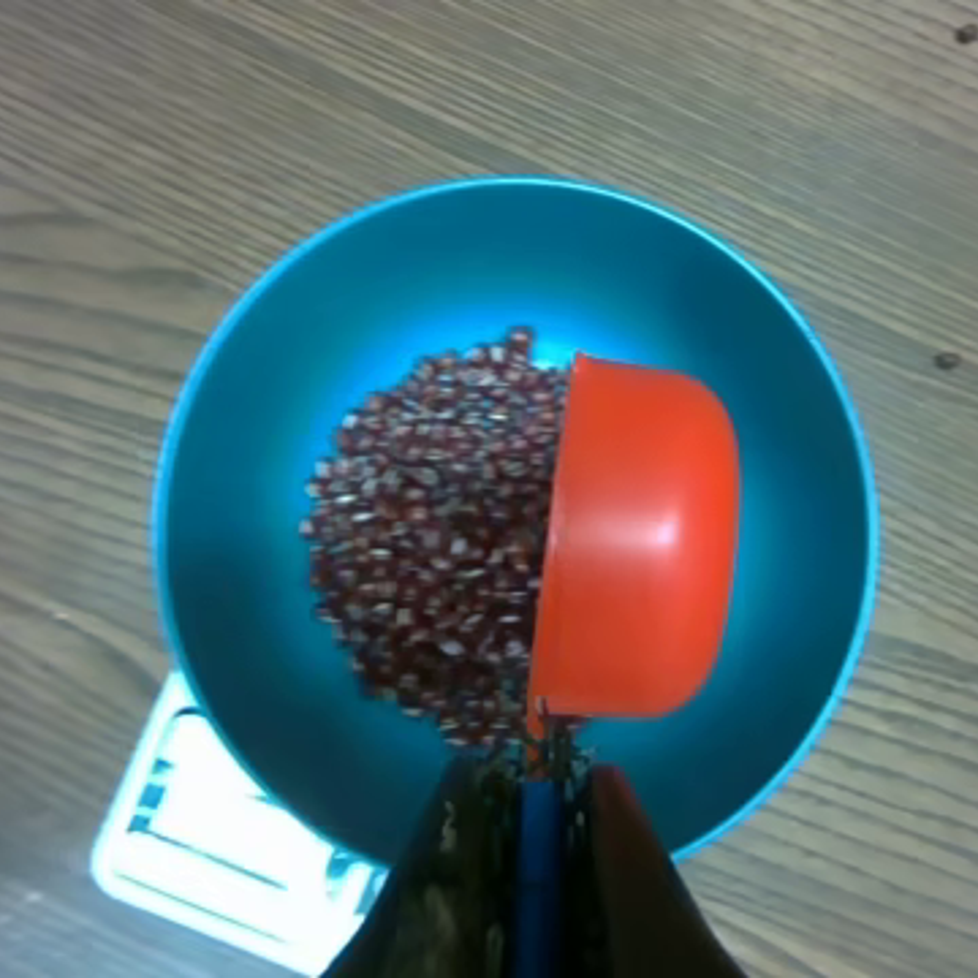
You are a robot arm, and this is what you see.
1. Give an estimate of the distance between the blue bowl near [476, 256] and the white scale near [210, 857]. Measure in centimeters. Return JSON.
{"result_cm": 19.5}
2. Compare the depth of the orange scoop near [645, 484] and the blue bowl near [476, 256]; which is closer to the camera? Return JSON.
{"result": "orange scoop"}
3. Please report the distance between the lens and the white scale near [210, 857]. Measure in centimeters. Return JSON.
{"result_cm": 26.5}
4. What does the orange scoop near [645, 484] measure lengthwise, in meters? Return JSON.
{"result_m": 0.055}
